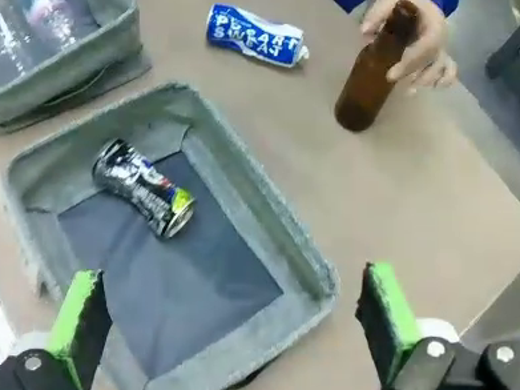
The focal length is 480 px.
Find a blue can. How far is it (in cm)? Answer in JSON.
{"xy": [234, 29], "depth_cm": 61.2}
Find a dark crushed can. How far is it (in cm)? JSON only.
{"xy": [123, 171], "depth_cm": 48.1}
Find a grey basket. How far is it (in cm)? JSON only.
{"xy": [169, 123], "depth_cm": 54.7}
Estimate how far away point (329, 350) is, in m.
0.451
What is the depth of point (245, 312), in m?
0.461
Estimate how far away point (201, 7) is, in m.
0.684
